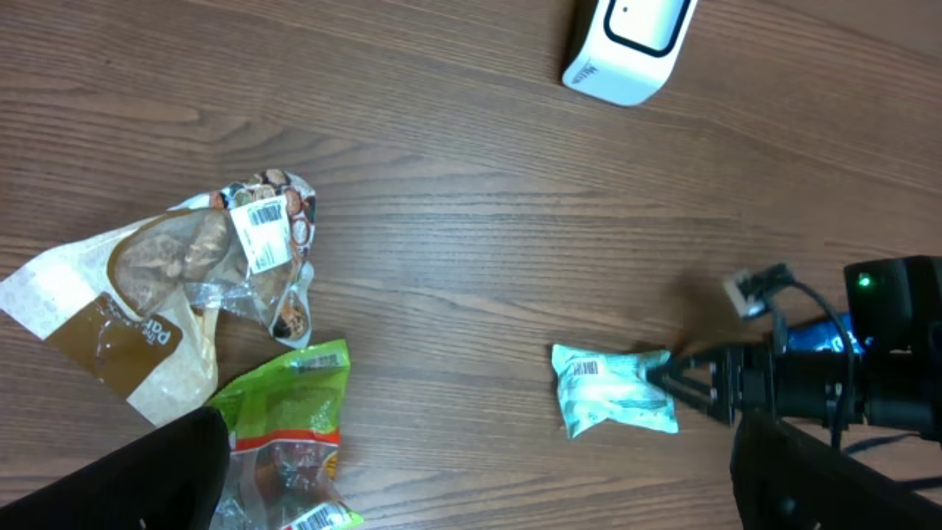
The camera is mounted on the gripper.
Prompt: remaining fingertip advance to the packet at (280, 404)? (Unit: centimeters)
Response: 21.5

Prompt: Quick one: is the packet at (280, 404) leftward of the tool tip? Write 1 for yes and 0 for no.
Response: 1

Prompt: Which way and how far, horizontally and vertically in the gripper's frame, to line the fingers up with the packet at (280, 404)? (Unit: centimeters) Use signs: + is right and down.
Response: (-15.0, 18.8)

